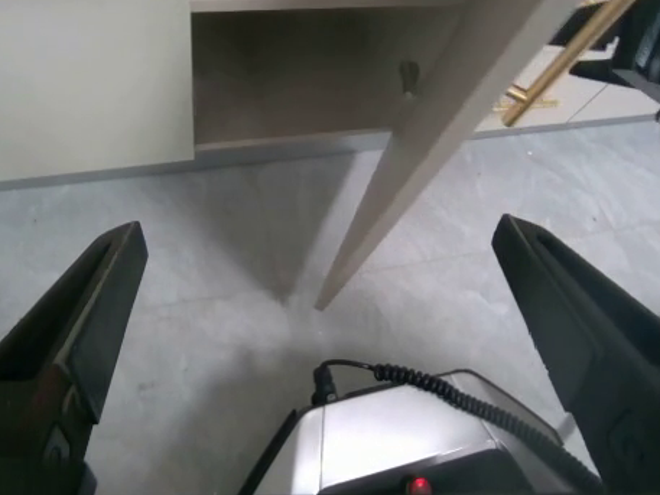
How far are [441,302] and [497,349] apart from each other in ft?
0.462

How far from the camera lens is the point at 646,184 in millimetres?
1171

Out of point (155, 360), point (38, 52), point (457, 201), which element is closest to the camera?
point (38, 52)

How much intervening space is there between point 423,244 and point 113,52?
660 mm

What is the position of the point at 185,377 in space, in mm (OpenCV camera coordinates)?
(-243, 216, 756)

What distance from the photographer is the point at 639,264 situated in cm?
107.8

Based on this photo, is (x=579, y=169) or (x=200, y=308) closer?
(x=200, y=308)

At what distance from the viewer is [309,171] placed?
953 mm

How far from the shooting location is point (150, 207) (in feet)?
2.758

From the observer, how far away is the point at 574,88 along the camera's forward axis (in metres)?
0.925

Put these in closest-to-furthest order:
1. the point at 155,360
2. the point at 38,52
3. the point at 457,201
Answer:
1. the point at 38,52
2. the point at 155,360
3. the point at 457,201

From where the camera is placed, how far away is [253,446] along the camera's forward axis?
2.425 feet

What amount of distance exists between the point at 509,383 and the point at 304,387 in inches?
15.77

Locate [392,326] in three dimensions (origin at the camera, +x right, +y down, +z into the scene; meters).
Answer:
(0.112, 0.148, 0.886)

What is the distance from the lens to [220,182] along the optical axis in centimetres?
89.2

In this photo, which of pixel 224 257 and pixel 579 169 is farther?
pixel 579 169

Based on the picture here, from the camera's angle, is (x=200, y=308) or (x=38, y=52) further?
(x=200, y=308)

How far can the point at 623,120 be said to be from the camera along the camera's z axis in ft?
3.984

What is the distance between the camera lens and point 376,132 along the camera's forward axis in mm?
877

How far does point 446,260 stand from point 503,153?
319 mm

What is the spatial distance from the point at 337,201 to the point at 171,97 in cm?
41.2

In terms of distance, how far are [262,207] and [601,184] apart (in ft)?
2.620

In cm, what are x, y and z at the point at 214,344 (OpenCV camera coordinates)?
(-20.1, 16.6, 78.7)
